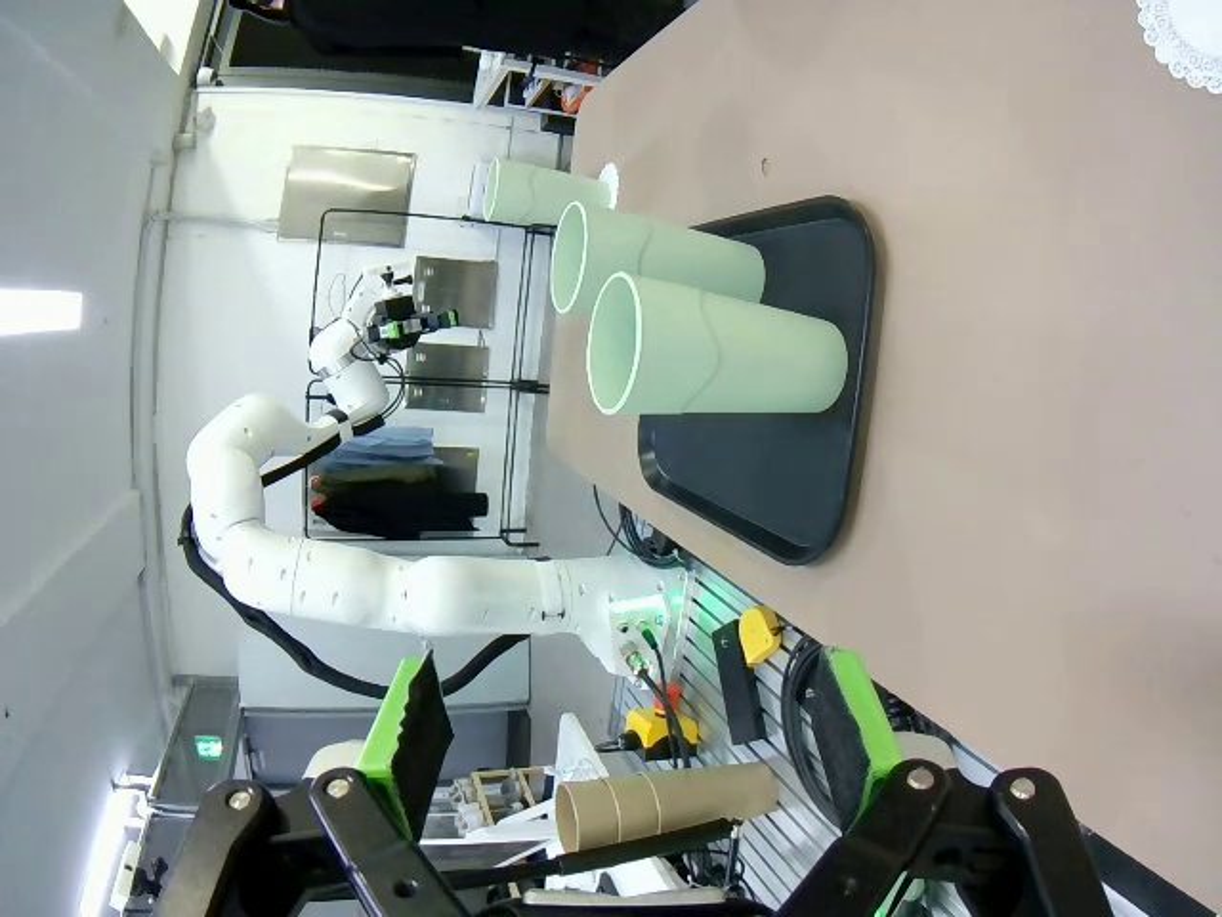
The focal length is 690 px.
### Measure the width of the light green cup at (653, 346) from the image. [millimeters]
about 72 mm

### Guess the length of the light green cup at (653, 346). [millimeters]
about 173 mm

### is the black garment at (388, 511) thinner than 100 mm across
no

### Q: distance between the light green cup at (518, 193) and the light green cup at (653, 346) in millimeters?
about 551 mm

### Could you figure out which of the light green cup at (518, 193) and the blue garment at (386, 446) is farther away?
the blue garment

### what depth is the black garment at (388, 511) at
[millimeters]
about 4162 mm

